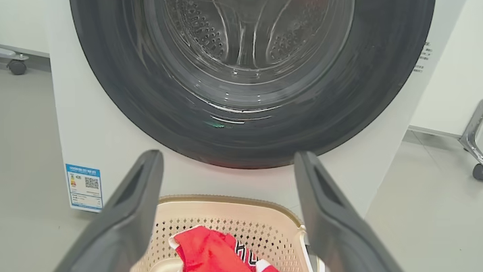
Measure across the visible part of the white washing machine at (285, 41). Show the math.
Real span ≈ 50.3 cm
Endpoints: (49, 41), (446, 41)
Span in the image = 446 - 49 = 397 px
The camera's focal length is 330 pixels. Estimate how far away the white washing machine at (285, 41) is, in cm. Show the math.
Depth = focal length × real span / span in the image = 330 × 50.3 / 397 = 41.8 cm
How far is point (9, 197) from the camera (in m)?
0.59
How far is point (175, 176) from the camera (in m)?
0.54
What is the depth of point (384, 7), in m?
0.38
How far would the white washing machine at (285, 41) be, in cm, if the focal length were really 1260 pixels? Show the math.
Depth = focal length × real span / span in the image = 1260 × 50.3 / 397 = 159.6 cm
